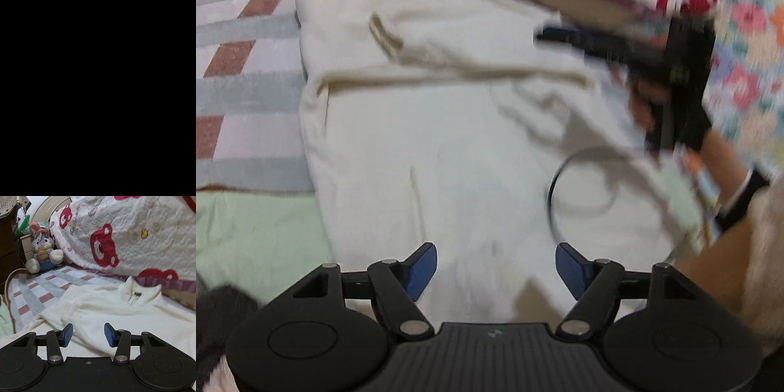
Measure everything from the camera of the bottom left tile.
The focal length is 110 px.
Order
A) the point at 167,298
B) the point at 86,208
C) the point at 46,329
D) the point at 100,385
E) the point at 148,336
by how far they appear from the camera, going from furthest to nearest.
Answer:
the point at 86,208 > the point at 167,298 > the point at 46,329 > the point at 148,336 > the point at 100,385

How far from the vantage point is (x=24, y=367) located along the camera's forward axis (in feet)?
0.13

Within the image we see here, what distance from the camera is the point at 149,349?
2.47 inches

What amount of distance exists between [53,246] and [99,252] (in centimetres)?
50.2

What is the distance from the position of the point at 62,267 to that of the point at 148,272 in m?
0.69

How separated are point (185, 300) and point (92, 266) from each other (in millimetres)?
579

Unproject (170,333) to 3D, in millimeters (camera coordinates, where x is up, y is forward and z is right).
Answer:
(-103, 251, 201)

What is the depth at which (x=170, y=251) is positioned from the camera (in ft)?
1.14

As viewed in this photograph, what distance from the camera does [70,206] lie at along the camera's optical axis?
2.260 ft

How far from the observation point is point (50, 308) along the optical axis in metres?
0.39

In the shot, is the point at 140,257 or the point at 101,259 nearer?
the point at 140,257

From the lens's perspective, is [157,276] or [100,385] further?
[157,276]

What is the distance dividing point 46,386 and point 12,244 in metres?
0.90

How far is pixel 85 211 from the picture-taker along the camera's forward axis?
0.58m

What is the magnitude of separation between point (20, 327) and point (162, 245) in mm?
628

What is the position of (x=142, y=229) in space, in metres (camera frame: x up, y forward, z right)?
(0.273, 0.393, 0.190)

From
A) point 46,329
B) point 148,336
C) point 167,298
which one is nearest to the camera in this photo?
point 148,336

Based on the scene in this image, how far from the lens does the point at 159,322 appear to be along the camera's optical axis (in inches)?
11.39

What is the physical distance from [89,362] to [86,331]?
0.24 meters

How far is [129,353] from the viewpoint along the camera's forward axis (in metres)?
0.06

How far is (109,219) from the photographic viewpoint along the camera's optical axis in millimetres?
483

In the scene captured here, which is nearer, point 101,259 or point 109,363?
point 109,363

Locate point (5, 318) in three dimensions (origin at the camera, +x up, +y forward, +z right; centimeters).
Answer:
(-9.8, 35.3, -39.3)
